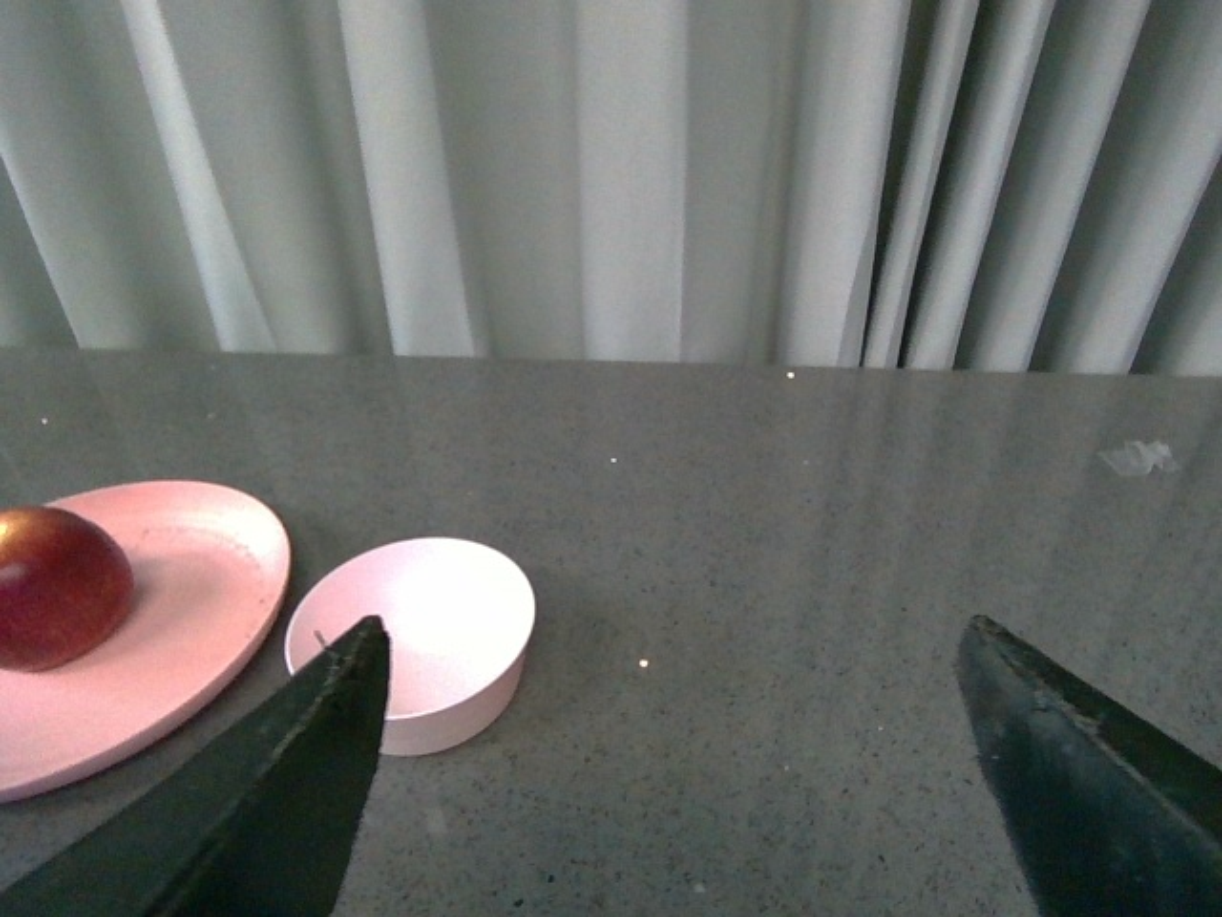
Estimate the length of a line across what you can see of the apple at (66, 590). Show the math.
Real span: about 8.0 cm
Endpoints: (66, 511), (66, 661)
Span in the image = 661 - 511 = 150 px
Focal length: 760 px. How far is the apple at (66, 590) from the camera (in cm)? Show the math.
Distance from the camera = focal length * real span / span in the image = 760 * 8.0 / 150 = 40.5 cm
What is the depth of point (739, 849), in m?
0.322
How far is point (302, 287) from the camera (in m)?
0.709
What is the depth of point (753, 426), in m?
0.622
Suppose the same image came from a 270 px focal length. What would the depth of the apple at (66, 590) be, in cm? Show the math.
Distance from the camera = focal length * real span / span in the image = 270 * 8.0 / 150 = 14.4 cm
